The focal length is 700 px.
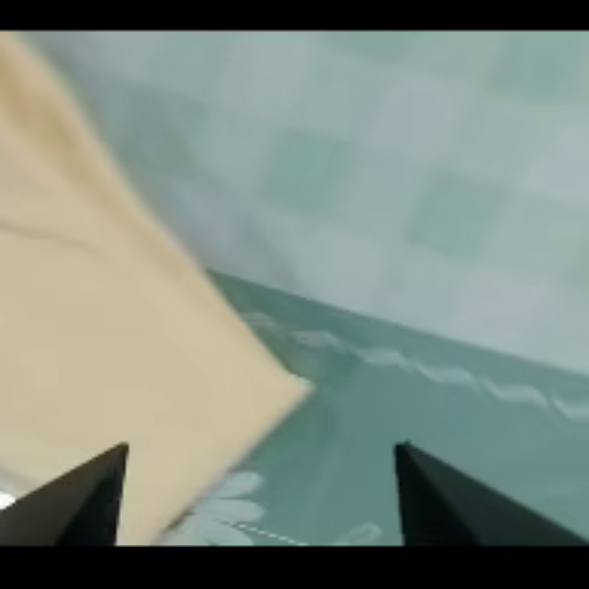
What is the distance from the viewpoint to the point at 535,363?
1.155 ft

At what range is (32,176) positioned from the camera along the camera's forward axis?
37.8 cm

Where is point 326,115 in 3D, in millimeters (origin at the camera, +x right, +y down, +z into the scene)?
(15, -87, 348)

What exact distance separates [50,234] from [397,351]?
0.650ft

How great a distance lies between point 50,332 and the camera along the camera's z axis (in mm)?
393

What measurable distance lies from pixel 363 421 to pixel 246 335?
0.253ft

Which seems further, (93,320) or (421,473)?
(93,320)

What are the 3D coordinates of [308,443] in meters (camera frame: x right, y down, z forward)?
(0.008, 0.081, 0.382)

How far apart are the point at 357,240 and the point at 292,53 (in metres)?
0.096

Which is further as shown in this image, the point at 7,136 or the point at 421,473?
the point at 7,136

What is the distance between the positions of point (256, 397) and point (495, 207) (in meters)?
0.157

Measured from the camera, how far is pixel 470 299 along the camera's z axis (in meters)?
0.352

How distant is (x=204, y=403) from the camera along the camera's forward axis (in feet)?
1.270

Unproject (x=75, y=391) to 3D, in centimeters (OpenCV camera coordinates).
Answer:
(-12.7, 5.6, 39.8)

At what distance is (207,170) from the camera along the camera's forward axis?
0.365 meters

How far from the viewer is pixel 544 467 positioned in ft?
1.187

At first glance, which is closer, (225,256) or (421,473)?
(421,473)

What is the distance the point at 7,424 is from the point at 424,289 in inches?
10.02

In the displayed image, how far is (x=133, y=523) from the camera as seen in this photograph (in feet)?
1.337

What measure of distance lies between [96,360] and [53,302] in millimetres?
41

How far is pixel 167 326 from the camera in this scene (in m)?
0.382
